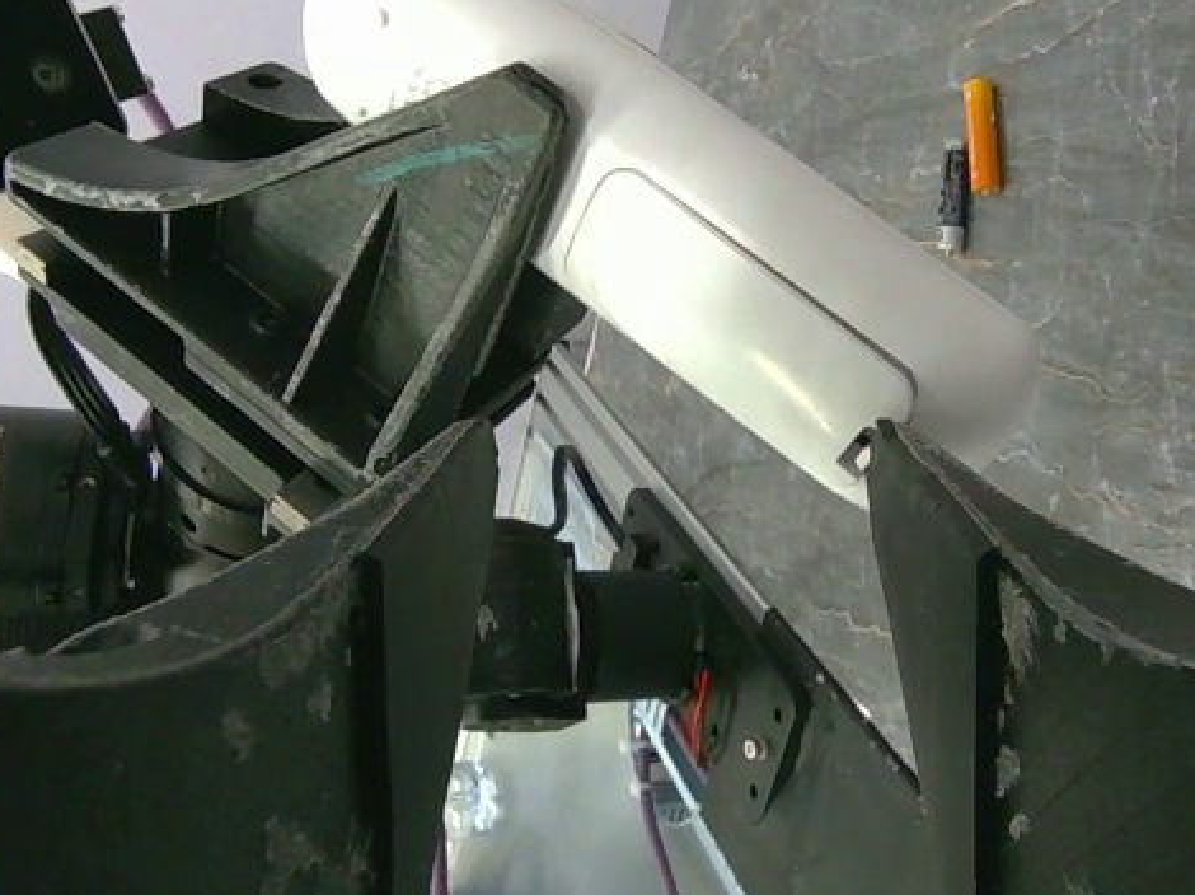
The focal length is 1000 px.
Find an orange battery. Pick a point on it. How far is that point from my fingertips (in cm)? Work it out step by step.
Where the fingertips would meet: at (677, 444), depth ≈ 14.9 cm
Orange battery: at (977, 92), depth ≈ 36.3 cm
Forward = object depth − fingertip depth = 36.3 − 14.9 = 21.4 cm
Right of the fingertips ≈ 10.7 cm
Down from the fingertips ≈ -10.2 cm
Distance = √(forward² + right² + down²) = √(21.4² + 10.7² + (-10.2)²) = 26.0 cm
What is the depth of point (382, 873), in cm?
9.2
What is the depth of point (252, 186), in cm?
17.7
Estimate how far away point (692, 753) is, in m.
0.49
